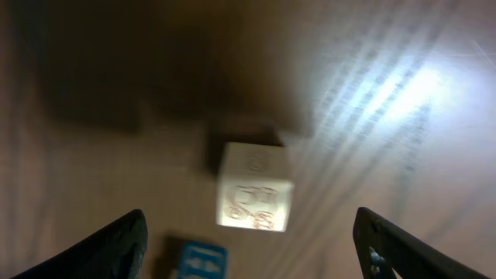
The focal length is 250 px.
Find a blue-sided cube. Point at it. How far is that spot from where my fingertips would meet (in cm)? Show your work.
Where the fingertips would meet: pixel (245, 230), depth ≈ 9.5 cm
Blue-sided cube: pixel (204, 258), depth ≈ 15.8 cm
Forward = object depth - fingertip depth = 15.8 - 9.5 = 6.3 cm
Right of the fingertips ≈ -2.6 cm
Down from the fingertips ≈ 4.1 cm
Distance = √(forward² + right² + down²) = √(6.3² + (-2.6)² + 4.1²) = 8.0 cm
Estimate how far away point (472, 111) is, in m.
0.115
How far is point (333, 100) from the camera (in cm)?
11.8
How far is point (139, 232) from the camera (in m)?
0.090
